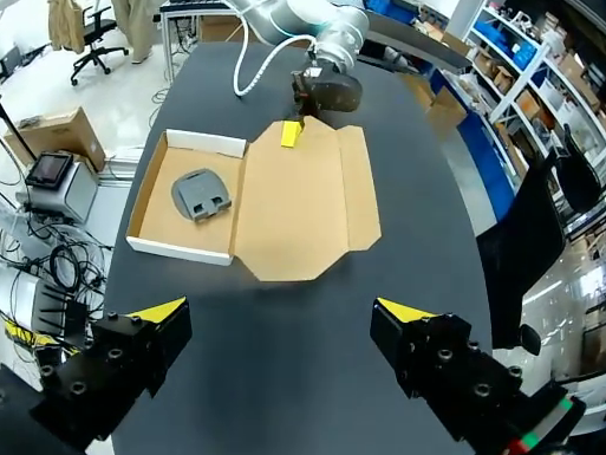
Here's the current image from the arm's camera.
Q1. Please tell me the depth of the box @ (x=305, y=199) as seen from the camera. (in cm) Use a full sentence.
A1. The box @ (x=305, y=199) lies at roughly 31.4 cm from the camera.

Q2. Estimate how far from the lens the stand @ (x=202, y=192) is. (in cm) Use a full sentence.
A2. From the look of it, the stand @ (x=202, y=192) is 34.3 cm from the camera.

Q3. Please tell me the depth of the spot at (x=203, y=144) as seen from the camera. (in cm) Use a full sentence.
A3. From the lens, the spot at (x=203, y=144) is about 37.7 cm away.

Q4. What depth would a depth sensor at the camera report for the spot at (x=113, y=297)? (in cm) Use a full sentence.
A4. The camera is separated from the spot at (x=113, y=297) by 26.0 cm.

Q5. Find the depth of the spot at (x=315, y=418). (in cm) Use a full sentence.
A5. The scene depth at the spot at (x=315, y=418) is 26.2 cm.

